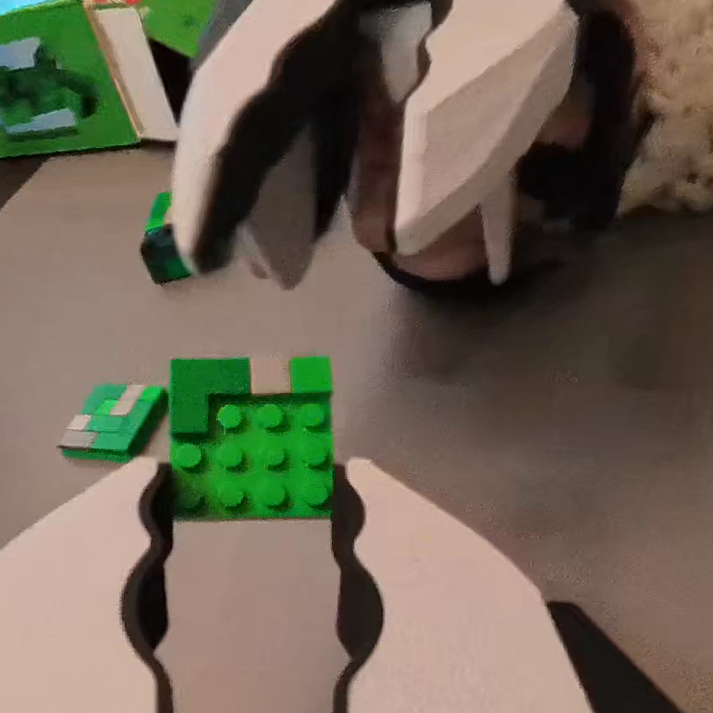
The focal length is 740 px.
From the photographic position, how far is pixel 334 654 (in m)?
0.18

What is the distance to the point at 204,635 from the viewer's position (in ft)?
0.62

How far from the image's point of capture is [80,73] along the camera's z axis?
1.402 feet

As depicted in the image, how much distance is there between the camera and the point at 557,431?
222 millimetres

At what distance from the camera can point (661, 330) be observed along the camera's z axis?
24.4 centimetres

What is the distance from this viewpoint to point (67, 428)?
0.861 ft

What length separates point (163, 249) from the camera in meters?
0.33
